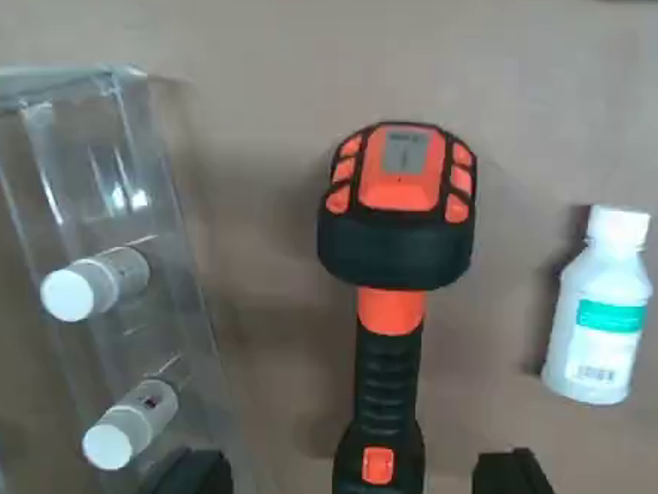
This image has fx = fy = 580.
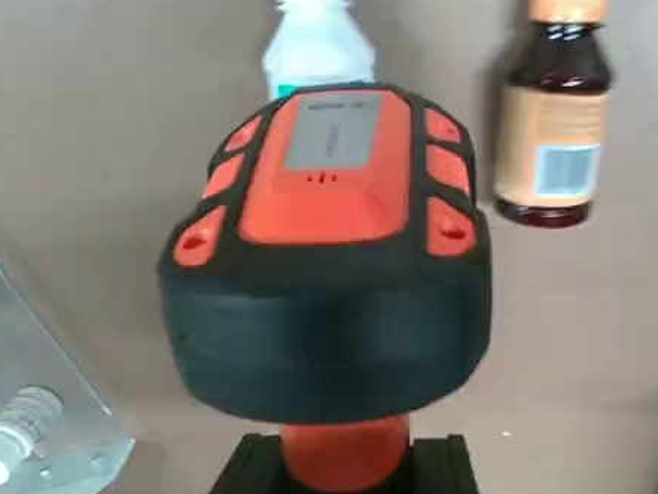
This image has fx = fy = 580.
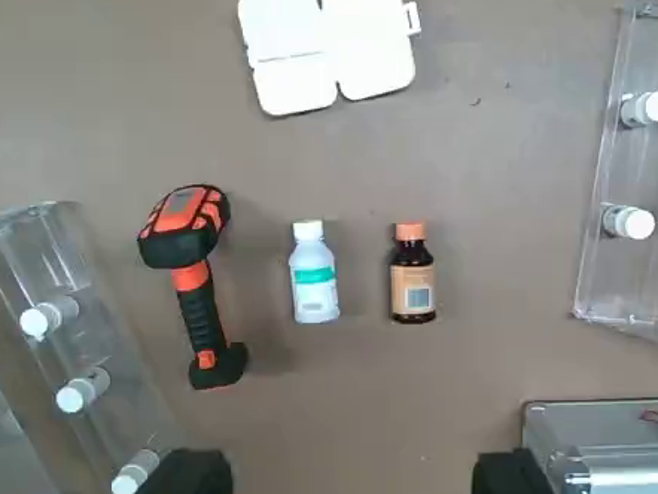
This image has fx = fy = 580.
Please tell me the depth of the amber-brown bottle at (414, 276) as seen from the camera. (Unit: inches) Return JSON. {"estimate_in": 21.6}
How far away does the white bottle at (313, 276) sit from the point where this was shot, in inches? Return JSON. {"estimate_in": 21.9}
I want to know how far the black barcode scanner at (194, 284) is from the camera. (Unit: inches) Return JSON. {"estimate_in": 20.0}
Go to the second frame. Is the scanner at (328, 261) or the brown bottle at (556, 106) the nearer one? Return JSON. {"estimate": "scanner"}
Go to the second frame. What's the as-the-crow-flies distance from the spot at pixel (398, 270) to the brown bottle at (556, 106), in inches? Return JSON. {"estimate_in": 6.6}
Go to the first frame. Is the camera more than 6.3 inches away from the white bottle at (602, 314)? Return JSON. {"estimate": true}
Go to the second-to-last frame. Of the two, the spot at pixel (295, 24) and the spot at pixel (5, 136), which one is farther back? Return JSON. {"estimate": "spot at pixel (5, 136)"}
